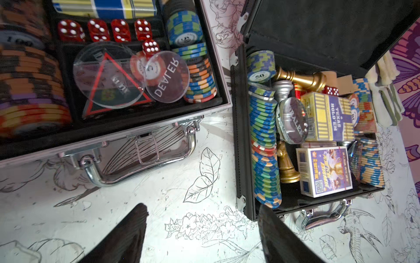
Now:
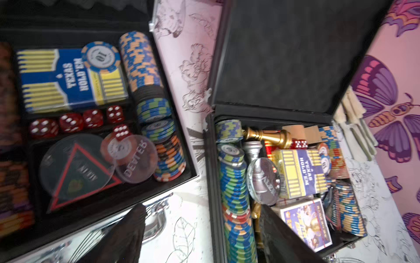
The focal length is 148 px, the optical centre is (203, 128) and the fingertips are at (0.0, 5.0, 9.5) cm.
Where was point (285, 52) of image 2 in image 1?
out of view
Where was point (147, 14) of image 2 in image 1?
out of view
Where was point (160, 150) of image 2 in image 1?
[192, 70]
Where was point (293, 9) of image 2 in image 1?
out of view
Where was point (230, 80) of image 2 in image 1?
[270, 7]
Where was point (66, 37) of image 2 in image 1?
out of view
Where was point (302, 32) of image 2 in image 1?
out of view
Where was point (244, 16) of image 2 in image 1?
out of view
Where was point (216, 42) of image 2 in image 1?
out of view
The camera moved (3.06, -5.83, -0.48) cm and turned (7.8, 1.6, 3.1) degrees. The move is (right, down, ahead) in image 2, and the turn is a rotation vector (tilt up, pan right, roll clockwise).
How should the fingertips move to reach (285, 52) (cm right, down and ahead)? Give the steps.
Same point in image 1: out of view, so can't triangulate
Depth by eye ~ 20.4 cm
Right of the camera ~ 11.4 cm
Down from the camera ~ -9.8 cm
From the fingertips = (right, down, depth) - fingertips = (11.4, -9.8, 20.4) - (0.0, 5.0, 9.5) = (11.4, -14.8, 10.9) cm
Between the fingers? no
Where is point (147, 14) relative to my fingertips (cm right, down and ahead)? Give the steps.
Same point in image 1: out of view, so can't triangulate
Depth by eye ~ 20.0 cm
Right of the camera ~ -7.5 cm
Down from the camera ~ -14.6 cm
From the fingertips = (right, down, depth) - fingertips = (-7.5, -14.6, 20.0) - (0.0, 5.0, 9.5) = (-7.5, -19.6, 10.5) cm
Between the fingers? no
